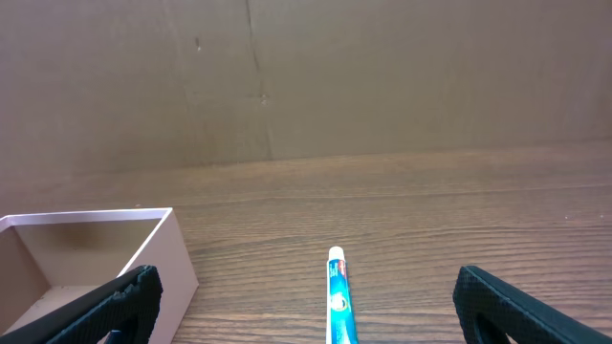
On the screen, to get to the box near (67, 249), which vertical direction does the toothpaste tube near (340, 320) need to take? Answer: Up
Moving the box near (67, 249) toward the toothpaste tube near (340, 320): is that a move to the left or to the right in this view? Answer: Right
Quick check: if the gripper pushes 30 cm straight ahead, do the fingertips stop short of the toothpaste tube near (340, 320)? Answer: No
